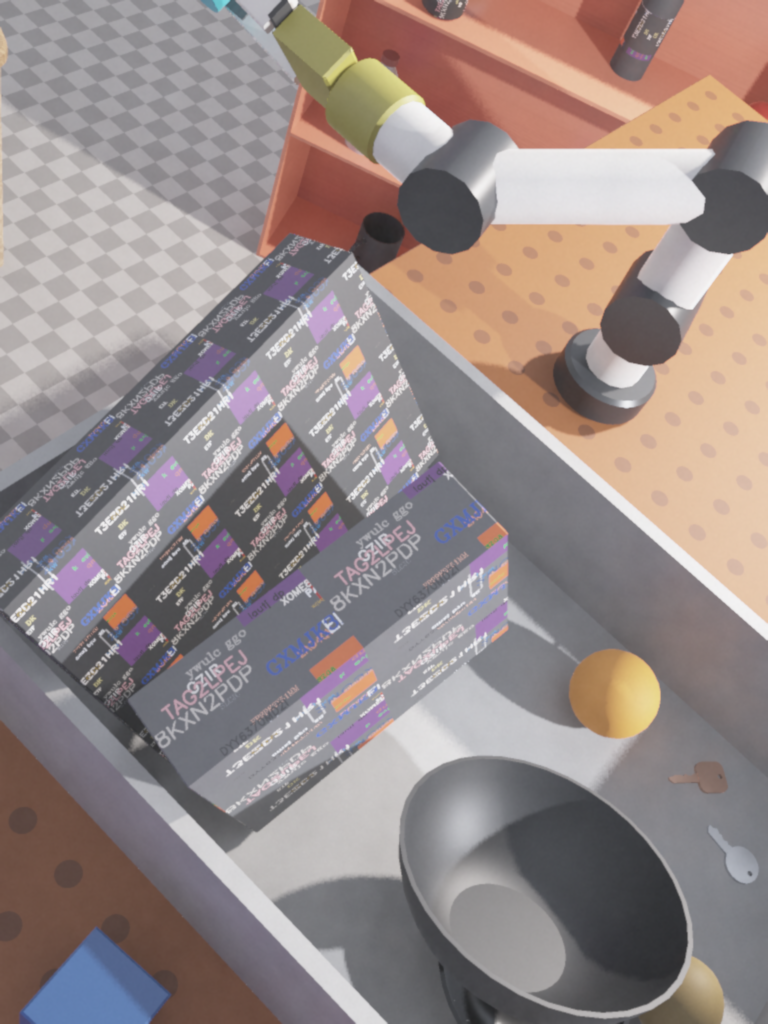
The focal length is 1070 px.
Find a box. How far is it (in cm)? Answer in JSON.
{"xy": [214, 477], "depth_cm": 61.6}
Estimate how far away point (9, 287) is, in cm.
197.2
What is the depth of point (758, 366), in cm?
109.5
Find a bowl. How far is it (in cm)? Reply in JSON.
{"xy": [541, 893], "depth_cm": 69.6}
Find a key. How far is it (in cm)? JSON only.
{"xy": [705, 777], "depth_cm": 81.6}
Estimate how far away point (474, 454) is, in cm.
85.3
